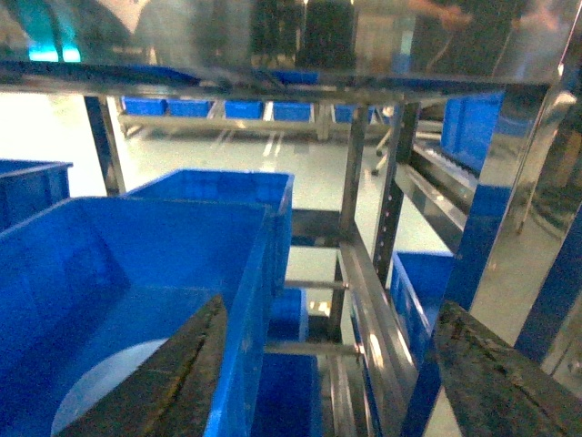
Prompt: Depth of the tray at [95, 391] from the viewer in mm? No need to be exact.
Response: 427 mm

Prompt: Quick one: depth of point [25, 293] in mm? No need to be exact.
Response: 475 mm

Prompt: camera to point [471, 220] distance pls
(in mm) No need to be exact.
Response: 210 mm

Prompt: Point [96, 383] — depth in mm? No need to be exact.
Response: 433 mm

